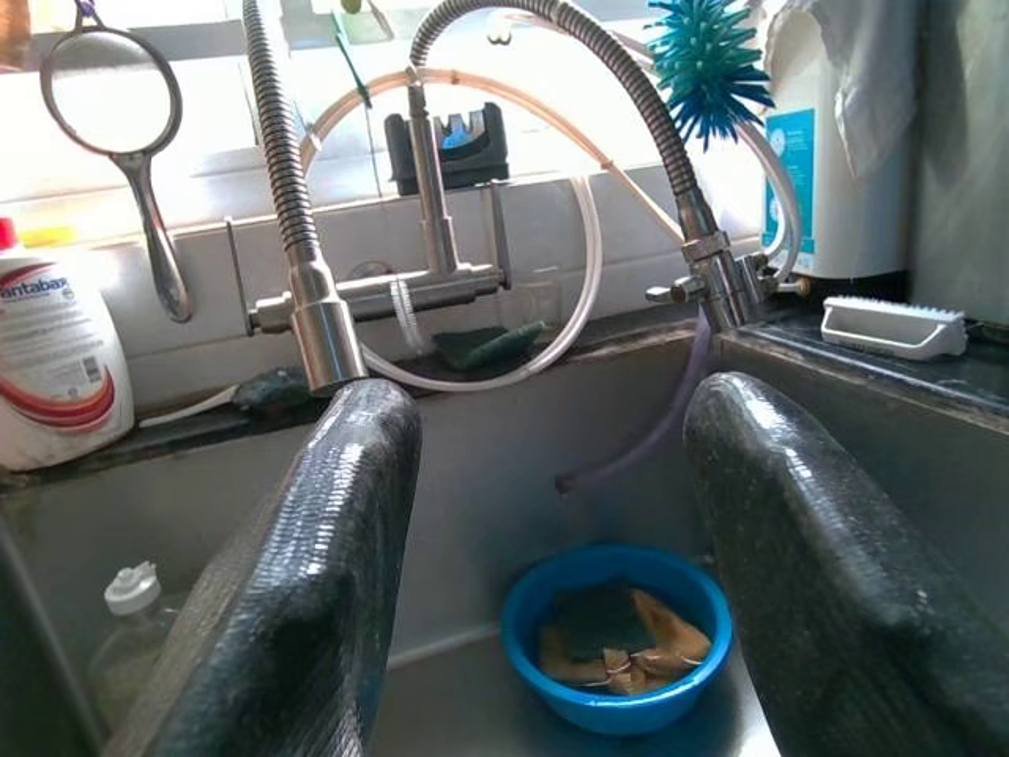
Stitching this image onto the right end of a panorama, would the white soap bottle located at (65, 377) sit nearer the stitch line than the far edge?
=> yes
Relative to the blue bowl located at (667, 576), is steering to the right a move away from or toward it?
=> toward
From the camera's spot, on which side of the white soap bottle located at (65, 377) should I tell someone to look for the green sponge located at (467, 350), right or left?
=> right
